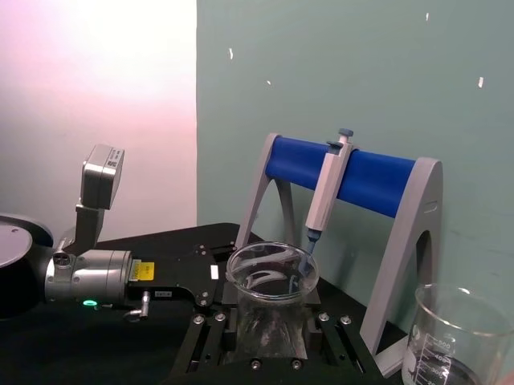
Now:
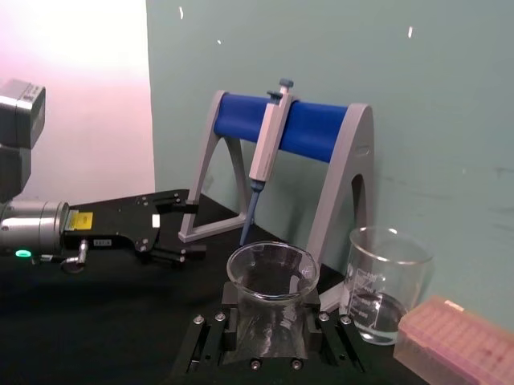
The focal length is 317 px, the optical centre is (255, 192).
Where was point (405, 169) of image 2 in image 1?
[475, 223]
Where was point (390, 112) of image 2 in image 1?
[457, 163]
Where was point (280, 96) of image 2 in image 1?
[340, 146]
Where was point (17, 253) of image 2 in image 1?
[84, 303]
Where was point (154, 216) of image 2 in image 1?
[212, 266]
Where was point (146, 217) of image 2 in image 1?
[205, 268]
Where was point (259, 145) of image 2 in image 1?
[316, 194]
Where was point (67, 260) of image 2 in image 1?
[131, 312]
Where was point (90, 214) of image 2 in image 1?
[152, 264]
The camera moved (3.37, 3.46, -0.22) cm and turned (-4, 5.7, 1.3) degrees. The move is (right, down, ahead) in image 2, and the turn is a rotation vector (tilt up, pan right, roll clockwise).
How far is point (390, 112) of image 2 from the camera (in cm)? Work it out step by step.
Same point in image 1: (457, 163)
Lens distortion: small
Without the rotation = (457, 163) rotated by (4, -5.7, -1.3) degrees = (416, 139)
Shift in y = 139 − 112 = 27 px
Pixels from centre = 139 − 192 = -53 px
Depth = (focal length × move down − pixels from centre × move ahead) / shift = (317 × 3.46 − (-53) × (-0.22)) / 27 = (1096.82 − 11.66) / 27 = 1085.16 / 27 = 40.2 cm
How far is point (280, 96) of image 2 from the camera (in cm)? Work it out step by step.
Same point in image 1: (340, 146)
Lens distortion: small
Without the rotation = (340, 146) rotated by (4, -5.7, -1.3) degrees = (307, 123)
Shift in x = 307 − 280 = 27 px
Pixels from centre = 307 − 255 = 52 px
Depth = (focal length × move right − pixels from centre × move ahead) / shift = (317 × 3.37 − 52 × (-0.22)) / 27 = (1068.29 − (-11.44)) / 27 = 1079.73 / 27 = 40.0 cm
